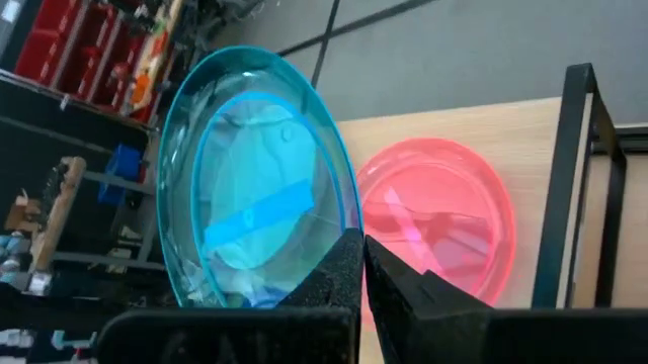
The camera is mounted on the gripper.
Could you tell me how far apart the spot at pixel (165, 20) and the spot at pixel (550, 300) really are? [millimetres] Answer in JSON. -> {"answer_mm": 3394}
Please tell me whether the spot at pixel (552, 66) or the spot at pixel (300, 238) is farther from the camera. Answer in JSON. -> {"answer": "spot at pixel (552, 66)"}
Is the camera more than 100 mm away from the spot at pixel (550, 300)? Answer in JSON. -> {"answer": true}
